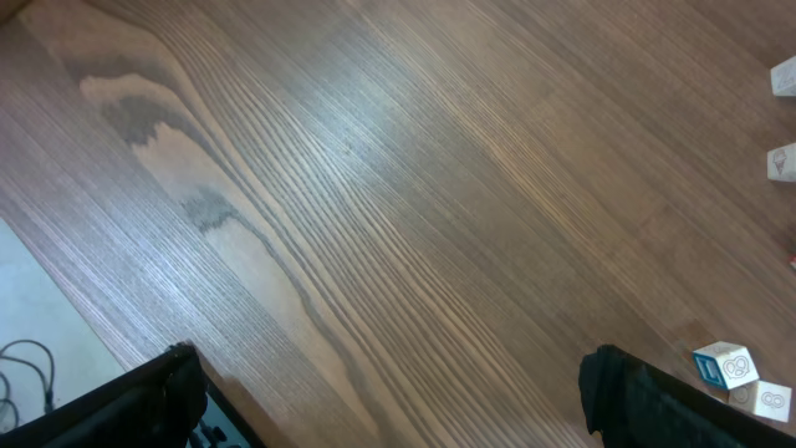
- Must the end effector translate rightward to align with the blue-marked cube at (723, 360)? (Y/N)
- Y
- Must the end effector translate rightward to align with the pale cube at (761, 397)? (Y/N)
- Y
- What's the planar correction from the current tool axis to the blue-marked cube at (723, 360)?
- right 0.291 m, then down 0.194 m
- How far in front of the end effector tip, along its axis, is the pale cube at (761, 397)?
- 0.182 m
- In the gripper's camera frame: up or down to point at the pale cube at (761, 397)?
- down
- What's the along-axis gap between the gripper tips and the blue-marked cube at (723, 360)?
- 0.199 m
